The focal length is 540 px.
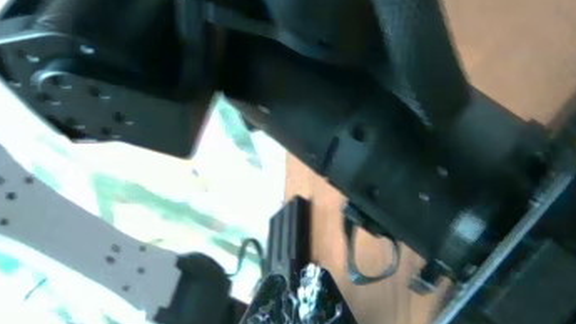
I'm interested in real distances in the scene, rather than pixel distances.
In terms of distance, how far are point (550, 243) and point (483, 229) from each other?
0.03m

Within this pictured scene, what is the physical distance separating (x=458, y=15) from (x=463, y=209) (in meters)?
0.52

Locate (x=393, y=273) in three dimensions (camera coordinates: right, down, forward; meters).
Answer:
(0.090, 0.094, 0.470)

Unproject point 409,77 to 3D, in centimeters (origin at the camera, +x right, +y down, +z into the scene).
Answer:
(3.1, -2.2, 13.8)

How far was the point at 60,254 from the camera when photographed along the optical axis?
1.364 feet

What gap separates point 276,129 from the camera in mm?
172

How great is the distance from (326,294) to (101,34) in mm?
102

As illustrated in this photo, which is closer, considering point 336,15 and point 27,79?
point 336,15

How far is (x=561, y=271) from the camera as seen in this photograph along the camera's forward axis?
125 millimetres

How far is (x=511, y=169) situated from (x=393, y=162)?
0.03m

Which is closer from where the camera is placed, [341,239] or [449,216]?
[449,216]

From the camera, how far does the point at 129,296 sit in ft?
1.48

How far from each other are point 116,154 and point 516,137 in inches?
43.78

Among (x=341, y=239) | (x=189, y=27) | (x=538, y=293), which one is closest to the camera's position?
(x=538, y=293)

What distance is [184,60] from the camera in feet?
0.52

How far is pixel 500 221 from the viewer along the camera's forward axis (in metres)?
0.15

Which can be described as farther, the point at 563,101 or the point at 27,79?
the point at 563,101

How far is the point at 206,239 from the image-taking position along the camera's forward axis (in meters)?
1.32

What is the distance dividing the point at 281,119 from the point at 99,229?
0.32 metres

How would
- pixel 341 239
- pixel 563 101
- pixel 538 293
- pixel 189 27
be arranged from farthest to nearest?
pixel 341 239
pixel 563 101
pixel 189 27
pixel 538 293

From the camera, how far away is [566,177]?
125 mm

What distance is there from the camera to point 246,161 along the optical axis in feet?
3.84

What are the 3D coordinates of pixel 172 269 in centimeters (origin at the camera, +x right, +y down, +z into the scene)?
(-10.2, 9.5, 48.5)
